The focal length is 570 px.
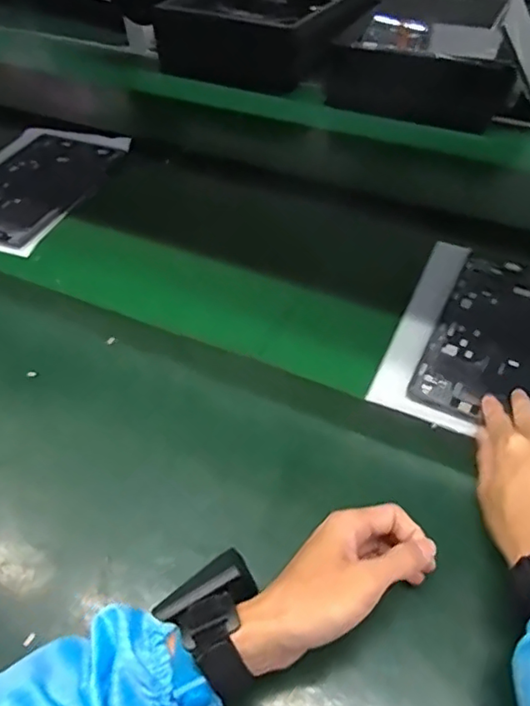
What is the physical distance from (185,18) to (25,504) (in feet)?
3.178

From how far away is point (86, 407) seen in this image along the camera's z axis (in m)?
0.568

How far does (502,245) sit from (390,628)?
486 millimetres

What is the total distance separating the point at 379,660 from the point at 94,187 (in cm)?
73.3

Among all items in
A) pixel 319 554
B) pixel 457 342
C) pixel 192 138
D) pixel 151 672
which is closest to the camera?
pixel 151 672

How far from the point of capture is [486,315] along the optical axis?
2.038 feet

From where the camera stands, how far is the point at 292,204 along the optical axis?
2.837 ft

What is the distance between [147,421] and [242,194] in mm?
462

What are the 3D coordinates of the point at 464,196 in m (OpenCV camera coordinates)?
(0.321, -0.251, 0.883)

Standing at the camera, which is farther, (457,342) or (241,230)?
(241,230)

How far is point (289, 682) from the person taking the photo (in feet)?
1.356

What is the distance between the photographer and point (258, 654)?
350 millimetres

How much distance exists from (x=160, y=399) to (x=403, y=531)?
267 millimetres

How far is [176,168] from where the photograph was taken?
886 millimetres

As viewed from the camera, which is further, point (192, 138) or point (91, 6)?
point (91, 6)

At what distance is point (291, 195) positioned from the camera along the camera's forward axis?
86.8 centimetres

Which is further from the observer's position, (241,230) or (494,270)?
(241,230)

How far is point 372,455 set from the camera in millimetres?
509

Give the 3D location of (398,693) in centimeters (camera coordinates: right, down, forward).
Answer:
(9.4, 23.6, 40.0)

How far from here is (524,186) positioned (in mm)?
858

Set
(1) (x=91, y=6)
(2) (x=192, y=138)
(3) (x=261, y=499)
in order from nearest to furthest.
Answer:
(3) (x=261, y=499) → (2) (x=192, y=138) → (1) (x=91, y=6)

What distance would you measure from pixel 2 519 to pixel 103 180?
1.785 ft

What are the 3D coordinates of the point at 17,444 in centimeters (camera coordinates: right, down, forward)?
(-23.2, 8.5, 55.4)
